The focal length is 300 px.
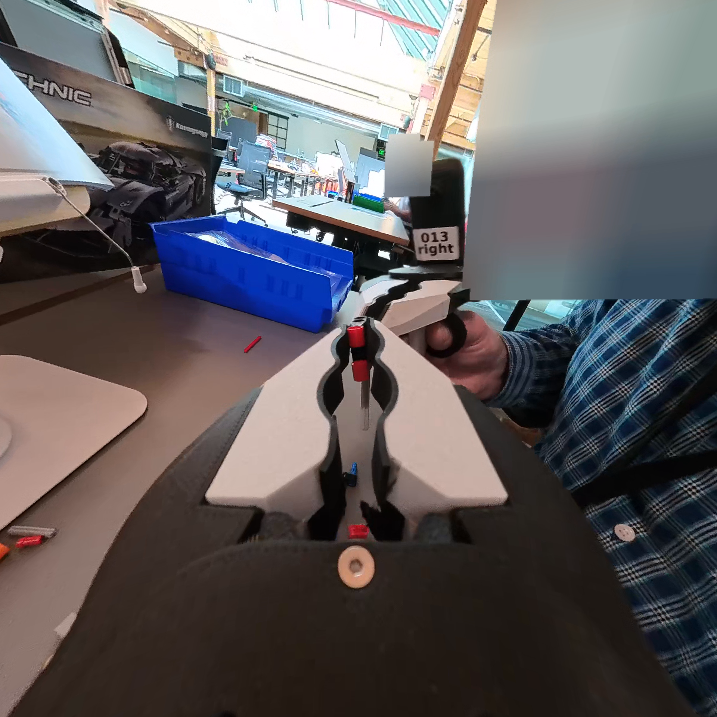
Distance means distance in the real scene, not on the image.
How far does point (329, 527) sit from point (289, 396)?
7.36 inches

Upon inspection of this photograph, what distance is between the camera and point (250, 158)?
13.477 ft

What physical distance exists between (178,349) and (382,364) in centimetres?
35.9

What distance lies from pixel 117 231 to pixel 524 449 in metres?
0.651

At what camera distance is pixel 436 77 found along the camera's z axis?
461.6 centimetres

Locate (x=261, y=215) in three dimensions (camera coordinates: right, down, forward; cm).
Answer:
(-143.0, -212.2, 445.7)

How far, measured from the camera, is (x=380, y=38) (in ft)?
15.354

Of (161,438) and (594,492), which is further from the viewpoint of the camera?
(161,438)

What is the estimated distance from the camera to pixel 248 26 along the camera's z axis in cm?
459.8

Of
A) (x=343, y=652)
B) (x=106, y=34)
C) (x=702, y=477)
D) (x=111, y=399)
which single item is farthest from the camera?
(x=106, y=34)

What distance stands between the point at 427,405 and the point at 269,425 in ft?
0.146

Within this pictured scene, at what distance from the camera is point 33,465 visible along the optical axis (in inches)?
8.50

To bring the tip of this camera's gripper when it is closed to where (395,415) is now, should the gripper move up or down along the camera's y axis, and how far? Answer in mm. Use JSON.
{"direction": "down", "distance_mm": 31}

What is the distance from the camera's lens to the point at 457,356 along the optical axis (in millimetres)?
267

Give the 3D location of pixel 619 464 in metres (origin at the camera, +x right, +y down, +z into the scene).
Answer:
(0.189, 0.077, 0.218)

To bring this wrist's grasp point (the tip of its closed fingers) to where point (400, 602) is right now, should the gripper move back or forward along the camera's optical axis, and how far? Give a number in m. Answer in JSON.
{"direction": "back", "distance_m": 0.106}

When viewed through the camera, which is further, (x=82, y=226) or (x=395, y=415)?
(x=82, y=226)

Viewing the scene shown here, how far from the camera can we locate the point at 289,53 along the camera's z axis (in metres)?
4.844

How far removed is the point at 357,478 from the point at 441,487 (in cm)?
23.2

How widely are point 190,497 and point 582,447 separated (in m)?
0.300

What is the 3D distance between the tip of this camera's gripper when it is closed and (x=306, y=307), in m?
0.339

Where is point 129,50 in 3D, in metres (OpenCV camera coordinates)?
(-3.790, -5.094, 4.977)

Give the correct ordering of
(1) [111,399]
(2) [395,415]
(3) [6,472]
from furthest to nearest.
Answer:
(1) [111,399] > (3) [6,472] > (2) [395,415]

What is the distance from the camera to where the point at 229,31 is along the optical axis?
462.9cm

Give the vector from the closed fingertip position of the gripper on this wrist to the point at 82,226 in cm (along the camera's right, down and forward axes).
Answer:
(-41.3, -18.2, 29.8)

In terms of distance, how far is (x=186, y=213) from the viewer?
591 millimetres

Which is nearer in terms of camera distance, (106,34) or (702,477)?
(702,477)
